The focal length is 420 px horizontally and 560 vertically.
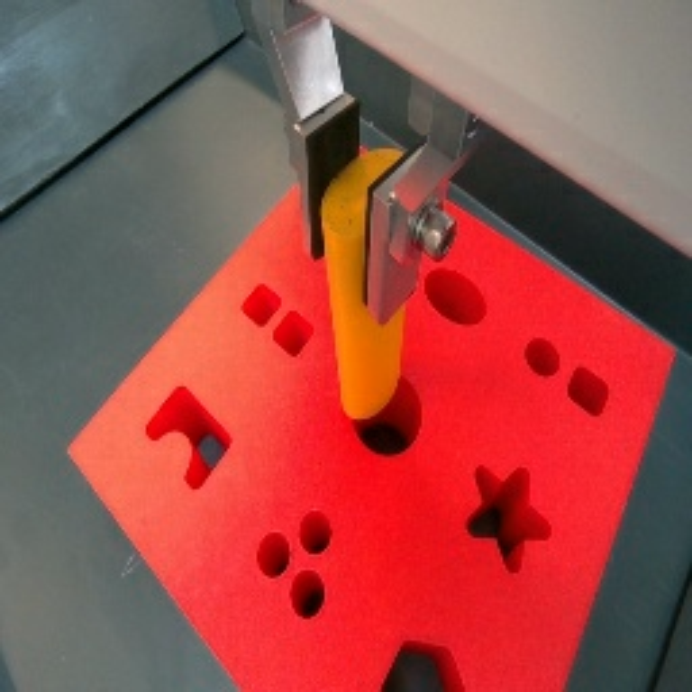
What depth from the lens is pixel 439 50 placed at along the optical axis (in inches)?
2.91

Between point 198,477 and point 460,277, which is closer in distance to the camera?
point 198,477

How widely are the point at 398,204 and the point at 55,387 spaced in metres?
0.279

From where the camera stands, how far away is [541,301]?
0.240 metres

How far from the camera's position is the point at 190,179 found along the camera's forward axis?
364mm

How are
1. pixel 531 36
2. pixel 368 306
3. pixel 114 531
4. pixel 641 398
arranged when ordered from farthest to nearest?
pixel 114 531
pixel 641 398
pixel 368 306
pixel 531 36

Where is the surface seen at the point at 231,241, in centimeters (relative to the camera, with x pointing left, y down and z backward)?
(8.5, -6.2, -33.3)

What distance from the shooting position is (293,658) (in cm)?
17.4

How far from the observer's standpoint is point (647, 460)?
9.84 inches

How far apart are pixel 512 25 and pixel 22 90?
0.432 meters

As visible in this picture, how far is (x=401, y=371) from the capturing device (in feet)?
0.737

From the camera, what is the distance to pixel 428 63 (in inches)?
3.03

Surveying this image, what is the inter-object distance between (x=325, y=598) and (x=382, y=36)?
0.163 meters

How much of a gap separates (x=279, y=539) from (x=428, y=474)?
0.074 metres

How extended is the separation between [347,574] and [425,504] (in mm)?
43

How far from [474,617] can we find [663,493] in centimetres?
14.8

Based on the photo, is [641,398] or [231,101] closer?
[641,398]

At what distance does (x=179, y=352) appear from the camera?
23.5 cm

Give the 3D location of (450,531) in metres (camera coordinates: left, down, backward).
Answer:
(-0.051, 0.063, -0.192)

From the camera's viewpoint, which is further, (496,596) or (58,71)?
(58,71)

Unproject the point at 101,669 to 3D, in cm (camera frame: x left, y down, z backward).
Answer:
(12.4, 12.8, -22.0)

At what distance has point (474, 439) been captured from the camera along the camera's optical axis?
20.8cm

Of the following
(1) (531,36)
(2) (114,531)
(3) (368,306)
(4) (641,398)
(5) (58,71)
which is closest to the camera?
(1) (531,36)
